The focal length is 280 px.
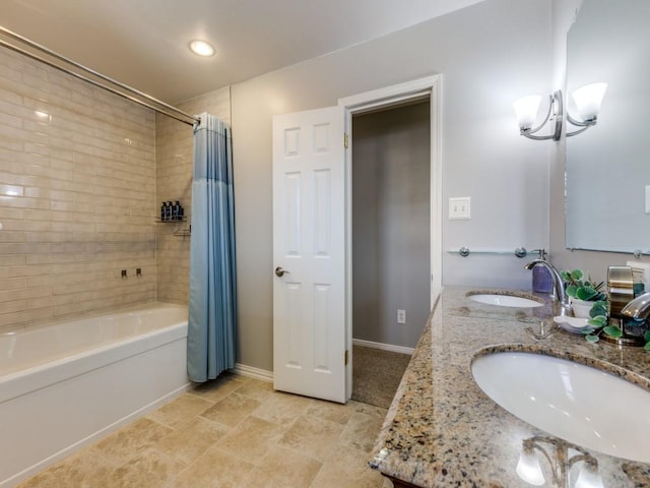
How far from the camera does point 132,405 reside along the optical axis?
1.78 metres

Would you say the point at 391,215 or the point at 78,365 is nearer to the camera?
the point at 78,365

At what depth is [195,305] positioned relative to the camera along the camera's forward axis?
2117 millimetres

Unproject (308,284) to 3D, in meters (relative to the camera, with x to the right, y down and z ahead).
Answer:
(-0.12, 0.29, 2.03)

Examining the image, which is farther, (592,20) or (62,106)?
(62,106)

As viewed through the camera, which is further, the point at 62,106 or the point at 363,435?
the point at 62,106

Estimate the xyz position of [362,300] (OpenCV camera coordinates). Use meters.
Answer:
(0.39, 0.59, 2.95)

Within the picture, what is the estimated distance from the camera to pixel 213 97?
2.48 m

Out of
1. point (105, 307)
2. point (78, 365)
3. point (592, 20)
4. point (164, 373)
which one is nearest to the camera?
point (592, 20)

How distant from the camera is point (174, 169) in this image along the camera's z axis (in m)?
2.75

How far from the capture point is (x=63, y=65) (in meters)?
2.10

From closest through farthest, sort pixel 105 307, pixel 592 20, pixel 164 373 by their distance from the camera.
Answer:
pixel 592 20 → pixel 164 373 → pixel 105 307

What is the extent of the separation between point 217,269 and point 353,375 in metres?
1.41

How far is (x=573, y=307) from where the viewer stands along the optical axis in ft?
2.96

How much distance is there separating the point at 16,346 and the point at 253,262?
5.27ft

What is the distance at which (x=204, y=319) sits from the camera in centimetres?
211

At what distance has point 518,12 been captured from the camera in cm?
148

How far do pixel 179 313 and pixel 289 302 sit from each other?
1214mm

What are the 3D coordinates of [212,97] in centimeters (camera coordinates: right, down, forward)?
(-99, -130, 248)

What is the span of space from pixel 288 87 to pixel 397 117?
1134 mm

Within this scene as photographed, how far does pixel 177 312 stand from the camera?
2604mm

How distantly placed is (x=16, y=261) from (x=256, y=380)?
6.19 ft

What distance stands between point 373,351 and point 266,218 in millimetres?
1679
